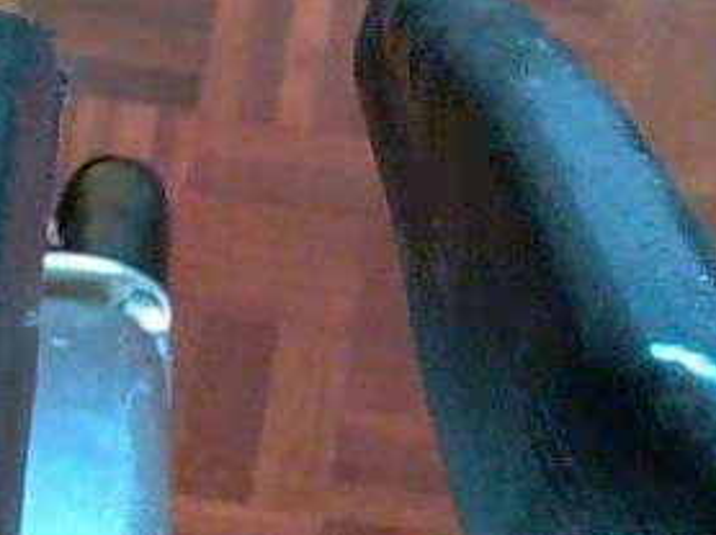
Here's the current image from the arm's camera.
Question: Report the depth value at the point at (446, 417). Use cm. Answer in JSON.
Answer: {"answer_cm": 8.1}

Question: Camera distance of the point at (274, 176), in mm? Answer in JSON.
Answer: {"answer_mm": 675}

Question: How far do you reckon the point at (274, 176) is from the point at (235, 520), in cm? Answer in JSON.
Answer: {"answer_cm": 23.5}

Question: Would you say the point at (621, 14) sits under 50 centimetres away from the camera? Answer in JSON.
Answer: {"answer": false}

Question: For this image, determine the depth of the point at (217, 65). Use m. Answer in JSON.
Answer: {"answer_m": 0.656}

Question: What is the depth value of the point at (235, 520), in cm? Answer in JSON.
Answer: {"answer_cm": 71.5}

